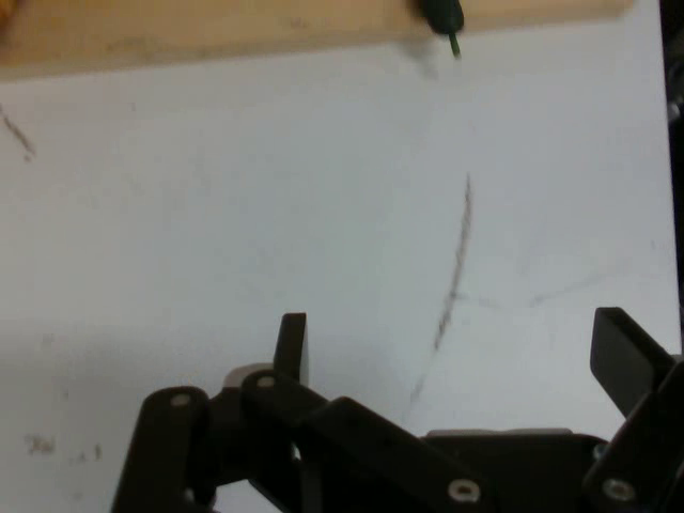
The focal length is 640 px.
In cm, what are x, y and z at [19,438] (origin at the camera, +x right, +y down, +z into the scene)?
(-16.1, 9.2, 32.6)

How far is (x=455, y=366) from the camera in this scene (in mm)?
344

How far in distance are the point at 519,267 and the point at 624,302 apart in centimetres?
5.9

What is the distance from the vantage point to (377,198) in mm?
359

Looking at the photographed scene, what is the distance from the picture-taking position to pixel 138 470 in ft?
0.349

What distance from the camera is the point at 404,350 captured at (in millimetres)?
344

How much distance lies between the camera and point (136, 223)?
1.150ft

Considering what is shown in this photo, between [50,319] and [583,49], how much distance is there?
13.12 inches

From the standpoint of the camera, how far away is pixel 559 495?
0.102 m

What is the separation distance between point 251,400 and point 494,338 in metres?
0.240

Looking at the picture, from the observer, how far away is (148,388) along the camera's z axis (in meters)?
0.334

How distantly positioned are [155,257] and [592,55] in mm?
276

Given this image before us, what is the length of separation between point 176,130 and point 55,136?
66mm

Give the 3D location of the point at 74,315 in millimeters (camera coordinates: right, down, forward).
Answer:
(-140, 31, 339)

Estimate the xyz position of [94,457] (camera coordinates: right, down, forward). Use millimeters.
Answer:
(-124, 101, 326)

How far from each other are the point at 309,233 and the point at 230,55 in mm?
113

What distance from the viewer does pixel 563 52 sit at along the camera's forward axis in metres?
0.381

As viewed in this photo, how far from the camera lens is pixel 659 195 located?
368mm
